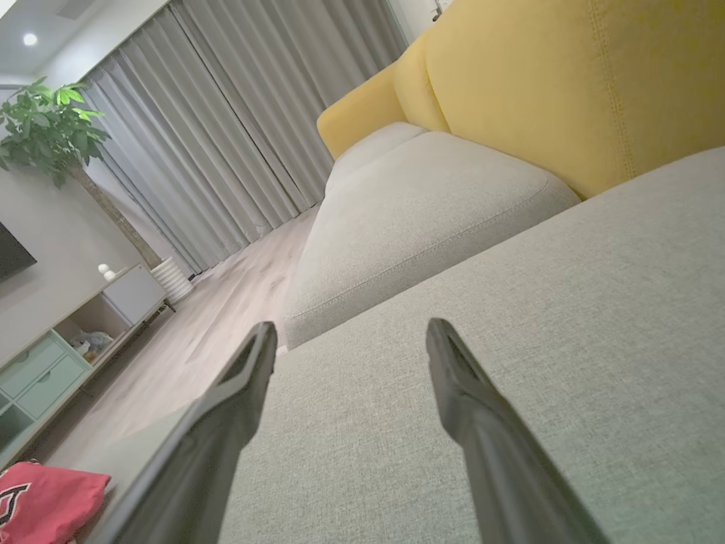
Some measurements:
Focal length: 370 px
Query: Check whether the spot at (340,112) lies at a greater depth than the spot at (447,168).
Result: Yes.
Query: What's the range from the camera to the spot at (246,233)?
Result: About 3.78 m.
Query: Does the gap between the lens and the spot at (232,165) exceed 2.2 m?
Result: Yes.
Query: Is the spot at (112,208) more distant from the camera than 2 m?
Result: Yes.
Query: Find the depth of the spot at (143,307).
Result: About 2.64 m.
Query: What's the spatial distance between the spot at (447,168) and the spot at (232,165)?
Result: About 3.13 m.
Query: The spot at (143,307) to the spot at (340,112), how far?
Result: About 2.01 m.
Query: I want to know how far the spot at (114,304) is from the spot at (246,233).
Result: About 1.57 m.
